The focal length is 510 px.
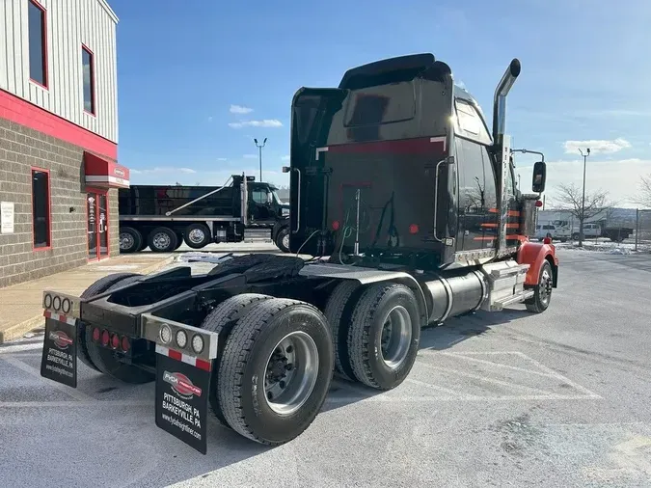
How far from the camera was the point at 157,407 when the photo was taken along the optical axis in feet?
10.9

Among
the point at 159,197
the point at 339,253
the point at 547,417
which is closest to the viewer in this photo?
the point at 547,417

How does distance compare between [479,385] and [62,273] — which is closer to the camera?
[479,385]

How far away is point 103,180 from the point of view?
13.5 metres

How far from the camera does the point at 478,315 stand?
827 centimetres

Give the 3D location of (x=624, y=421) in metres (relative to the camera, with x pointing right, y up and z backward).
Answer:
(2.37, -1.41, -4.01)

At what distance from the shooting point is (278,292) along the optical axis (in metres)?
4.61

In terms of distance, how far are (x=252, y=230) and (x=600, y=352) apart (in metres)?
16.4

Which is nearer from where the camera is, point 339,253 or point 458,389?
point 458,389

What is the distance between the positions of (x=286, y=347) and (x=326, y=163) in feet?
10.6

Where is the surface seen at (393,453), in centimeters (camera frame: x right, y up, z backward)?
(46, -142, -343)

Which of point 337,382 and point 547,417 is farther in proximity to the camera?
point 337,382

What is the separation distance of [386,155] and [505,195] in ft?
7.07

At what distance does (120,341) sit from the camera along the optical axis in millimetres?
3803

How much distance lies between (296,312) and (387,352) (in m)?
1.61

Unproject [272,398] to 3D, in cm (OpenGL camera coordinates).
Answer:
(-38, -112, -368)

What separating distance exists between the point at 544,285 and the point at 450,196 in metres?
3.97

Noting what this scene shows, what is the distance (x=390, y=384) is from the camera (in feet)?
15.1

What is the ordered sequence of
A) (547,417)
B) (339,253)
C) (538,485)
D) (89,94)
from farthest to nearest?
(89,94), (339,253), (547,417), (538,485)

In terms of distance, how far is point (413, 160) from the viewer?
228 inches

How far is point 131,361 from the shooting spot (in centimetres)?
386

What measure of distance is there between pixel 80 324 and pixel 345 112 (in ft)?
12.6

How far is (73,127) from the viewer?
12.7 m
